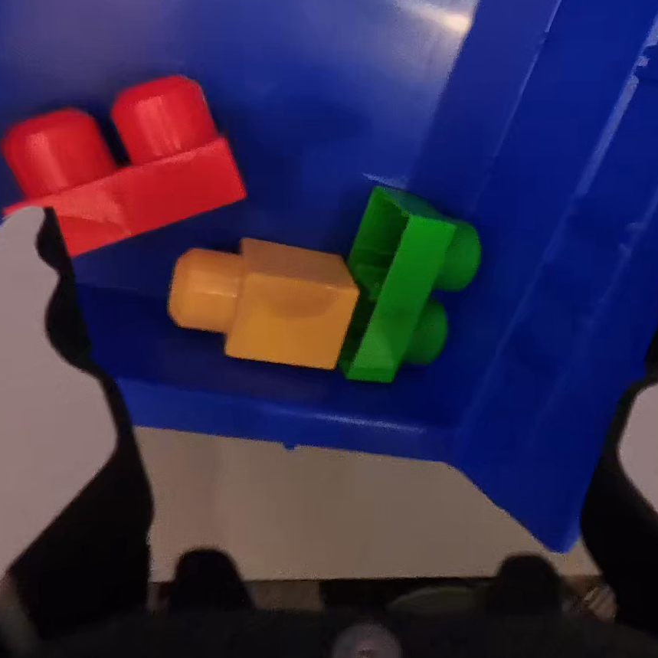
Range to the orange one-stud block near (275, 303)? Use cm. Reply in plain English.

The distance between the camera and the orange one-stud block near (275, 303) comes out to 20.2 cm.

Range to the flat red two-stud block near (132, 180)? Use cm. Reply in plain English.

The distance between the camera and the flat red two-stud block near (132, 180) comes out to 17.3 cm.

Range to the point at (33, 163)? Use cm. Reply in plain English.

The distance between the camera and the point at (33, 163) comes out to 17.1 cm.

Range to the point at (606, 528)? Use cm. Reply in plain English.

The distance between the camera and the point at (606, 528) comes out to 7.4 cm.

